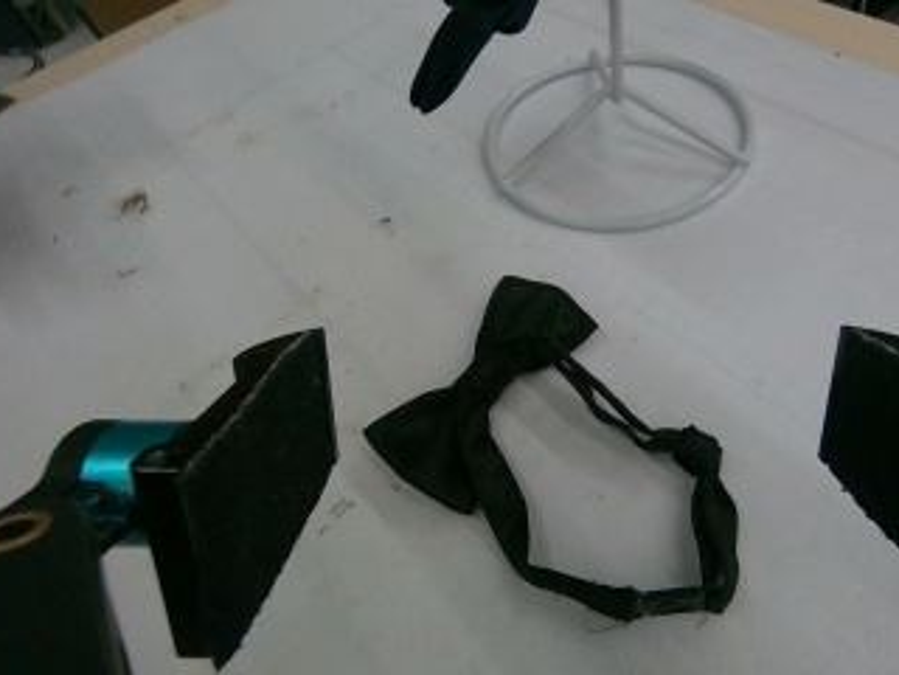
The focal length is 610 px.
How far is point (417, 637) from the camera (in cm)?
19.4
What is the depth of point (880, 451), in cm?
8.7
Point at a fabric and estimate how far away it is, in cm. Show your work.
Pixel: (434, 442)
Edge pixels: (467, 369), (723, 605)
Span in pixels = √((723 - 467)² + (605 - 369)²) = 348 px
True span ≈ 11.5 cm
Depth = focal length × true span / span in pixels = 610 × 11.5 / 348 = 20.2 cm
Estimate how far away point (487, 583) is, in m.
0.20
